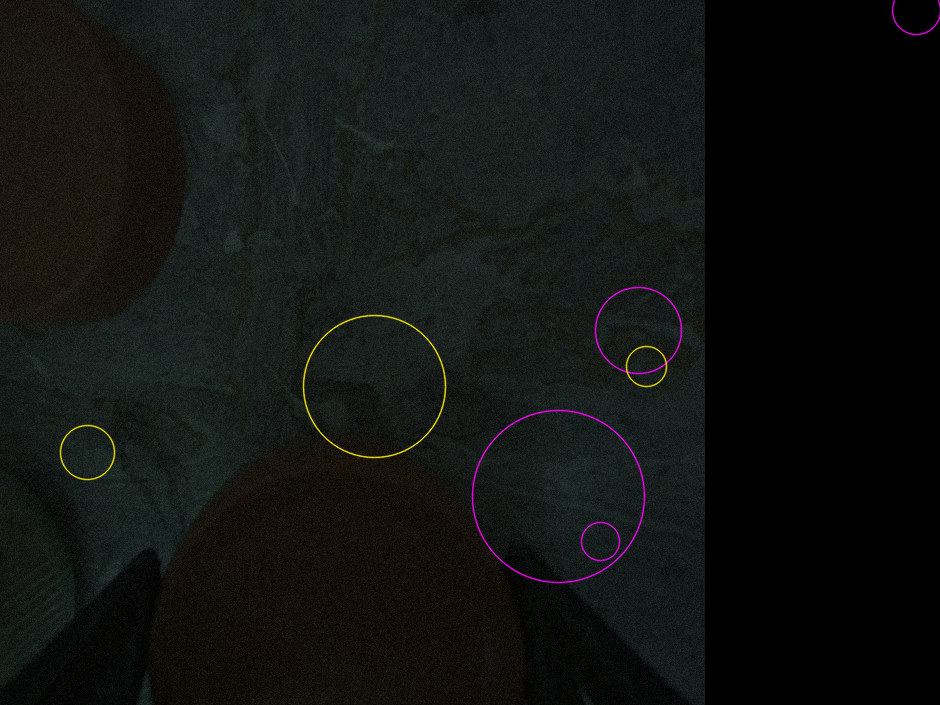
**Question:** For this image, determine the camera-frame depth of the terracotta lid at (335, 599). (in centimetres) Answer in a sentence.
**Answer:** It's 8.0 cm away.

